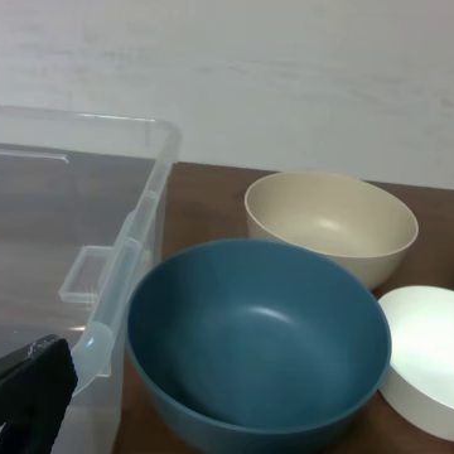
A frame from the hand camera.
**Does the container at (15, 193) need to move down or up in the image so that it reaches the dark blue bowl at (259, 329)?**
down

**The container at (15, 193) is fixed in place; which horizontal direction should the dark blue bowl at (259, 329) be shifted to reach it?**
left

